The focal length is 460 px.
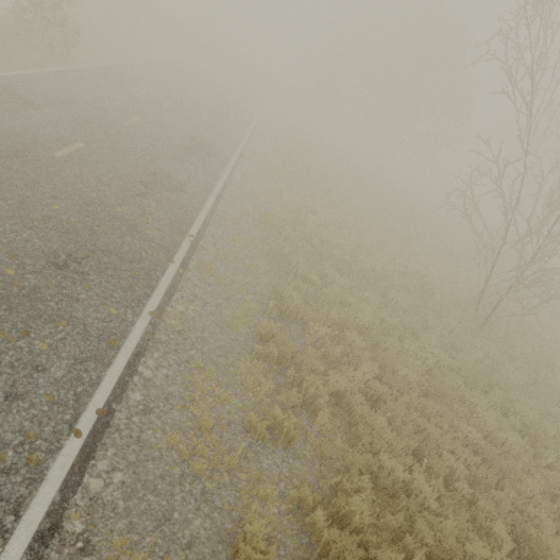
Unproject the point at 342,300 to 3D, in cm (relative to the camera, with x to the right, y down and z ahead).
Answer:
(178, 56, 1271)

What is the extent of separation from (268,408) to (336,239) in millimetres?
9435

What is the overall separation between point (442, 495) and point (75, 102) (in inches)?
625

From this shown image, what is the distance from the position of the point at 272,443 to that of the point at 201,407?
124 cm

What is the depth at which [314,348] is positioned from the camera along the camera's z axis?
1022cm

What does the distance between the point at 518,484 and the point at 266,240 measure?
9.09m

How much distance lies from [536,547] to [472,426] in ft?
10.4

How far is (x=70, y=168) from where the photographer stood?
461 inches

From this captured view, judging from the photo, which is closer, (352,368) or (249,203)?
(352,368)

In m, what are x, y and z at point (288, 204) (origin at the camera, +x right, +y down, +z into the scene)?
(0.43, -2.91, 18.04)

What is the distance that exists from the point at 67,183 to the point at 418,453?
9.57m

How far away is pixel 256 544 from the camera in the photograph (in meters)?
5.46

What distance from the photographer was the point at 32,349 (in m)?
6.66

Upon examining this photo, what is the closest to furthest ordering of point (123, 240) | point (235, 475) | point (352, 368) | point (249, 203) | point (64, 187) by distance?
point (235, 475), point (352, 368), point (123, 240), point (64, 187), point (249, 203)

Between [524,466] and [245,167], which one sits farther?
[245,167]

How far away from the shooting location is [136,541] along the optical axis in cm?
525

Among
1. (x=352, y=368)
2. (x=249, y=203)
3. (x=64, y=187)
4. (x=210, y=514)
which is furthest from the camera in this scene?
(x=249, y=203)

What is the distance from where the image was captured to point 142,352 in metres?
7.71

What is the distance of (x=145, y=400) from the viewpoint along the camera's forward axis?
697cm

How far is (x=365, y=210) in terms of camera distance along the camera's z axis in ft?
74.1
